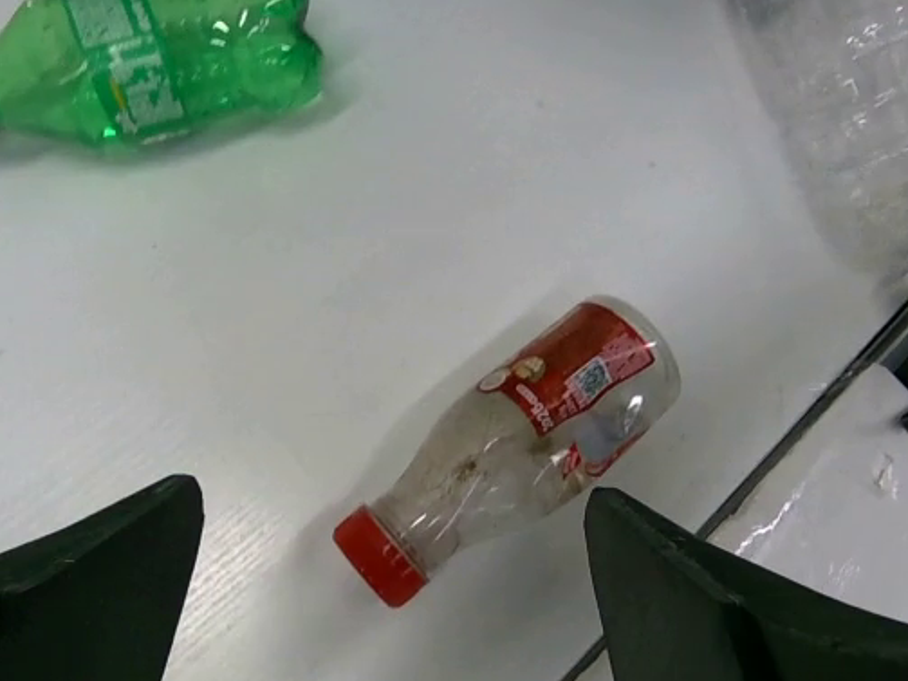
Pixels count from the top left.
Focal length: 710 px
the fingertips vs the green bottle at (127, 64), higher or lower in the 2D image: lower
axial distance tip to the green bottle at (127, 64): 19.2 cm
